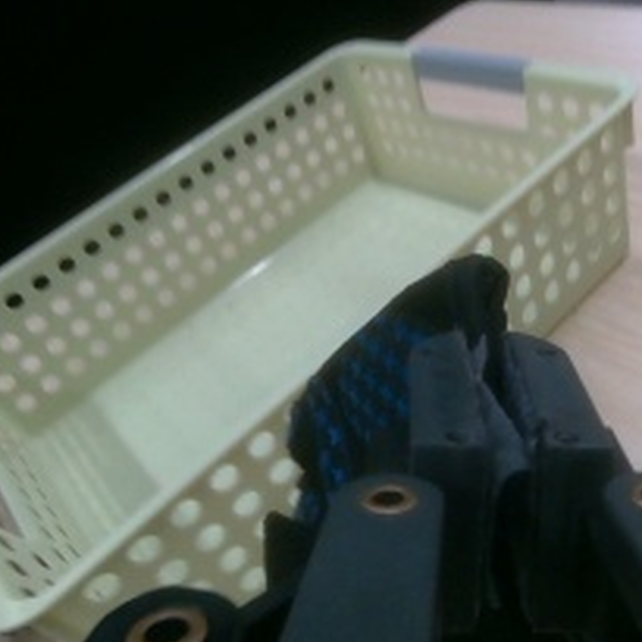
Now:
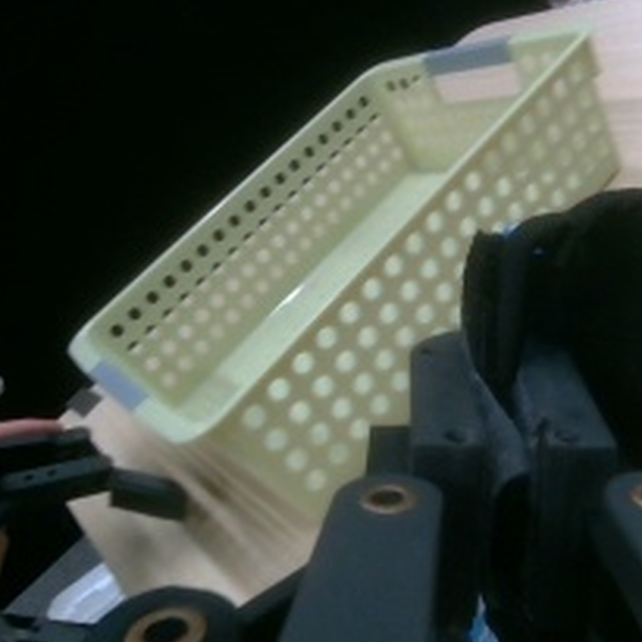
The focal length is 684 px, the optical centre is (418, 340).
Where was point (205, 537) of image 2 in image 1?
out of view
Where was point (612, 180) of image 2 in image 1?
[618, 267]
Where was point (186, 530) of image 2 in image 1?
[10, 635]
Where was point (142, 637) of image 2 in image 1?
on the gripper
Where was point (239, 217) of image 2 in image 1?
[147, 210]
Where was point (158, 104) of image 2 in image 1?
[82, 4]
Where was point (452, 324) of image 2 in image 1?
hidden
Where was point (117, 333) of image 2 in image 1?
out of view
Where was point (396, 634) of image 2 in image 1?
on the gripper
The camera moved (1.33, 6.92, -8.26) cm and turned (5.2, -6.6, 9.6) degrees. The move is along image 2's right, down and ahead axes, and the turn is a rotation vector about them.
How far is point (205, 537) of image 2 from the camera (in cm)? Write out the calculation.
In image 1: out of view, so can't triangulate
Depth by eye: about 35.5 cm
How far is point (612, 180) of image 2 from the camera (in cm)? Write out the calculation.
In image 1: (618, 267)
Lens distortion: small
With the camera's turn undone = (618, 267) rotated by (-5.2, 6.6, -9.6) degrees = (694, 287)
Disparity in y = 287 - 180 = 107 px
Pixels from centre = 287 - 340 = -53 px
Depth = (focal length * move down - pixels from centre * move ahead) / disparity = (684 * 6.92 - (-53) * (-8.26)) / 107 = (4733.28 - 437.78) / 107 = 4295.5 / 107 = 40.1 cm
